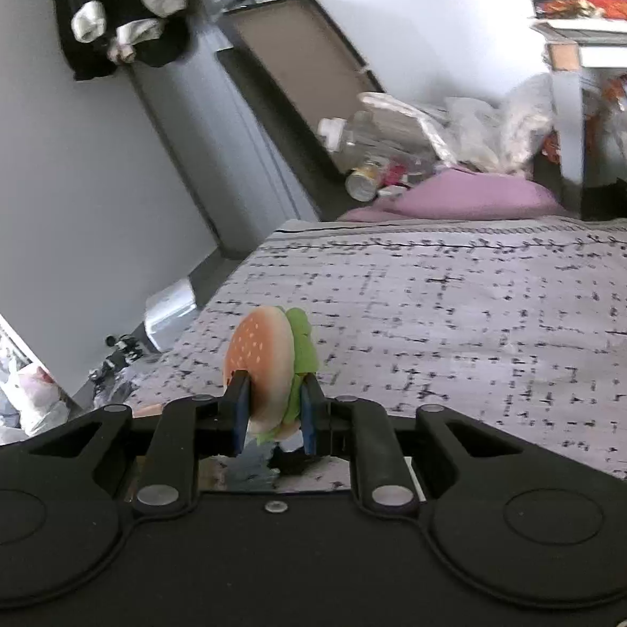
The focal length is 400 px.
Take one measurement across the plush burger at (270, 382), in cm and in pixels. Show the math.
Real span ≈ 4.9 cm
Opposite edges: (270, 306), (270, 440)
Span in the image = 440 − 306 = 134 px
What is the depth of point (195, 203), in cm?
168.1
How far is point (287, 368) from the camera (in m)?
0.131
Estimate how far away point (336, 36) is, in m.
0.874
